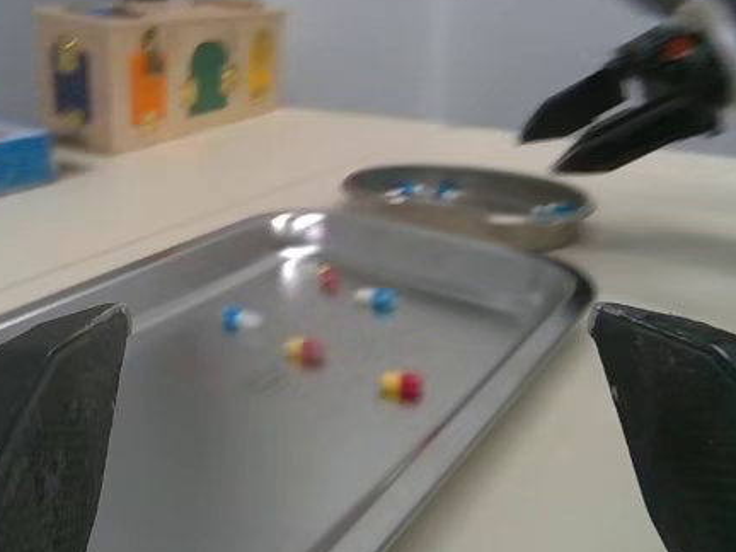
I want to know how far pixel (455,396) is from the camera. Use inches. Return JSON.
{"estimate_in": 11.0}
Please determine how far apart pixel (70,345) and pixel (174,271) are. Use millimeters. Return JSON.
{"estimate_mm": 291}
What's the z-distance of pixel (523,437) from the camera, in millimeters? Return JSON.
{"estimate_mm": 253}
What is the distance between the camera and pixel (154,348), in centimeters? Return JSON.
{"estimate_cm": 31.1}
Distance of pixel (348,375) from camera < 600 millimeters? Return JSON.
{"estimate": true}
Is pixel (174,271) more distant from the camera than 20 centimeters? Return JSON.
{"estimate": true}
